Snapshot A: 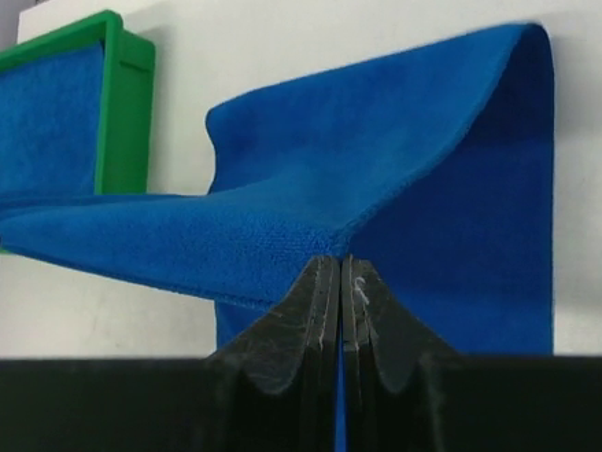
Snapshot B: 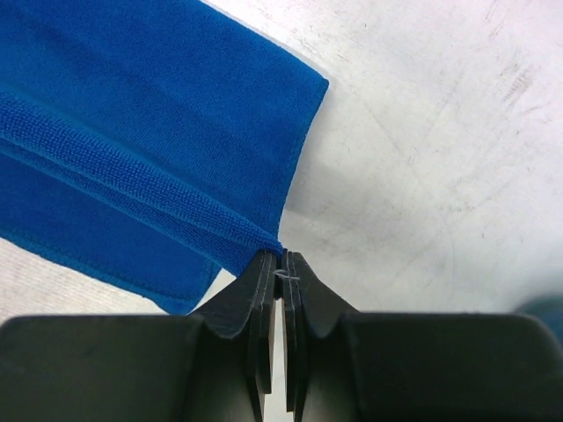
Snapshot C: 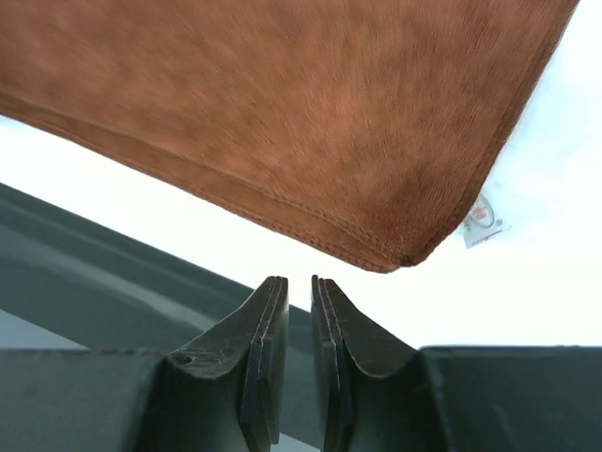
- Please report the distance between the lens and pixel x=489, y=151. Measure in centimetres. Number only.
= 17.3
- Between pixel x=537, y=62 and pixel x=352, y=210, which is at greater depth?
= pixel x=352, y=210
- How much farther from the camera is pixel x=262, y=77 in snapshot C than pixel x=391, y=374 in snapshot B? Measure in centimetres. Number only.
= 15.4
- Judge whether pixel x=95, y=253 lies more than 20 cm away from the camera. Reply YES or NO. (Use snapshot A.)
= YES
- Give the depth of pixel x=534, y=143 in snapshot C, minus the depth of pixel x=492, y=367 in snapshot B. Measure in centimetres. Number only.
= 14.2
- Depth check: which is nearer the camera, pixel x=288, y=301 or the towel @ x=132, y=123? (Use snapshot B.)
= pixel x=288, y=301
